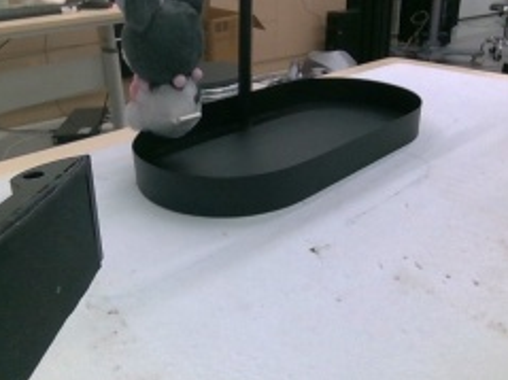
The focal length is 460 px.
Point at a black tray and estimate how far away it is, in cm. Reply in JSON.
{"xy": [283, 139], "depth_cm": 43.5}
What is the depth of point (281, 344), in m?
0.21
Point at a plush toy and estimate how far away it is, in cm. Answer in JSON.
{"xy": [164, 22], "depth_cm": 32.2}
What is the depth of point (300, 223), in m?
0.30
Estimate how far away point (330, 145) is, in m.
0.42
